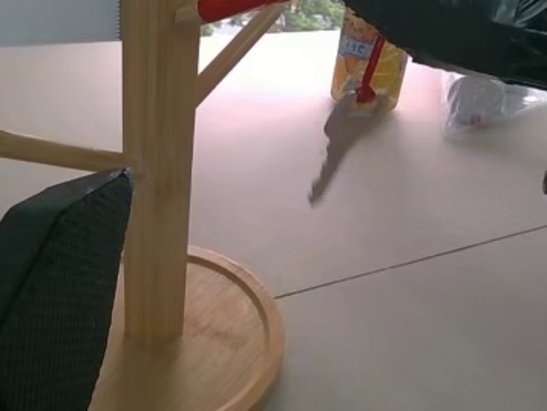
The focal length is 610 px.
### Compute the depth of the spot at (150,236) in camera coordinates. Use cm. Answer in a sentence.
Along the camera's viewing axis, the spot at (150,236) is 26.5 cm out.

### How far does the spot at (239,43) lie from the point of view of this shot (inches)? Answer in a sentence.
The depth of the spot at (239,43) is 9.1 in.

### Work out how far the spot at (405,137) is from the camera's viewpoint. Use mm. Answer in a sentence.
The spot at (405,137) lies at roughly 543 mm from the camera.

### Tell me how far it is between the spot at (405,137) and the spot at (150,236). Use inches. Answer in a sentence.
A straight line from the spot at (405,137) to the spot at (150,236) would be 13.2 in long.

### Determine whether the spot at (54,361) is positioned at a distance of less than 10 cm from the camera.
yes

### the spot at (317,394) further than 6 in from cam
yes

